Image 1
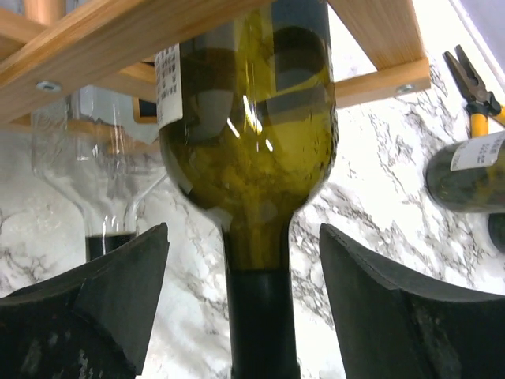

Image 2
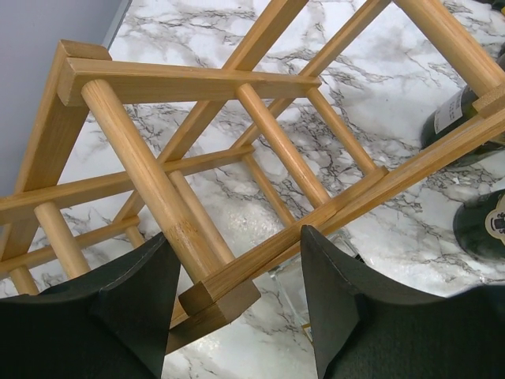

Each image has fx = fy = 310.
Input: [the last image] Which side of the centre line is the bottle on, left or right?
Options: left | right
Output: right
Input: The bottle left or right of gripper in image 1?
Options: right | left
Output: right
